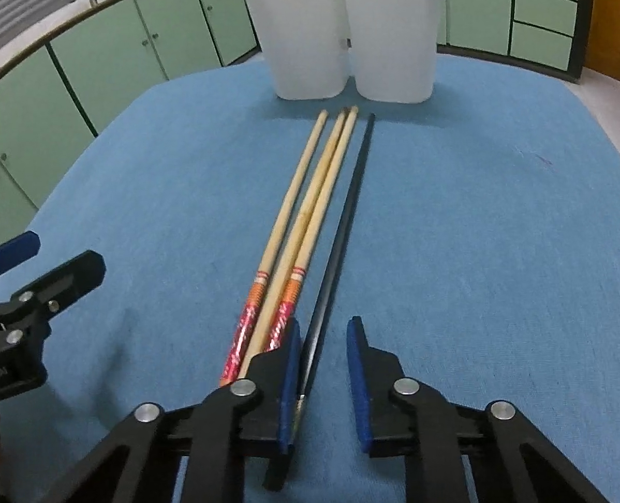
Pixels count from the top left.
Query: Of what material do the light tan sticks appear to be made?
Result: Wood or bamboo
Query: What distance is there between the spot at pixel (199, 356) and the white holder at pixel (349, 28)? A rough figure will do.
Result: 238 millimetres
Query: How far does the spot at pixel (199, 356) lie from the point of view of this shot? A rough figure will do.
Result: 133 millimetres
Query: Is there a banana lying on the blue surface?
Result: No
Query: What's the range from the camera to the spot at pixel (381, 52)? A rough figure will do.
Result: 198 millimetres
Query: Am I right that the white holder at pixel (349, 28) is closer to the camera than the blue cloth at pixel (504, 214), or not?
Result: No
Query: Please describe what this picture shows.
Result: Three light tan sticks, at least two with red and orange decoration, and one dark stick lie on a blue surface in front of two white containers, with black gripper fingers in the foreground and pale green cabinets behind.
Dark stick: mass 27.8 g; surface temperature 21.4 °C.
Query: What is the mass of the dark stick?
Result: 27.8 g
